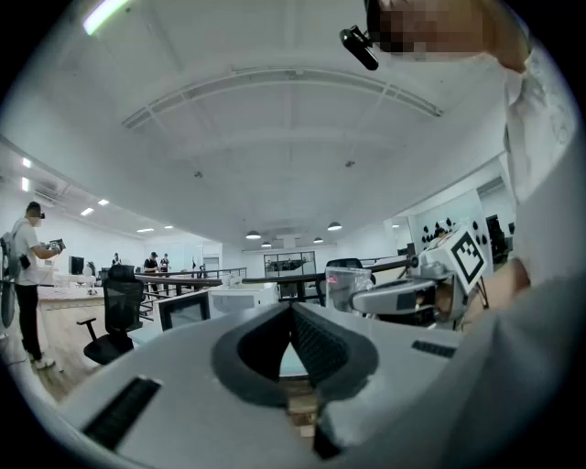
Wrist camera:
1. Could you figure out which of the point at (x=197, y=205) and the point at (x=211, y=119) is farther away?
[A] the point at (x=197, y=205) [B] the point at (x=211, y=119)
[A]
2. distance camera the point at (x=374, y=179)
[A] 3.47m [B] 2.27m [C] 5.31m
[A]
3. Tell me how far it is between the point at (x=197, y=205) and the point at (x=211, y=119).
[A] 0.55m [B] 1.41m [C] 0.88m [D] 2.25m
[D]
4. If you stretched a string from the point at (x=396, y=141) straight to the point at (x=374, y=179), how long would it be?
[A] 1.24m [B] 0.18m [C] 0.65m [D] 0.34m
[A]
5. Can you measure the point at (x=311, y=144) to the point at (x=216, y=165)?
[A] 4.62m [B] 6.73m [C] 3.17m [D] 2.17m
[D]
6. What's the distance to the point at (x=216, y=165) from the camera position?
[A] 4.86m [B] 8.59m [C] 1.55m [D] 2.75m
[D]
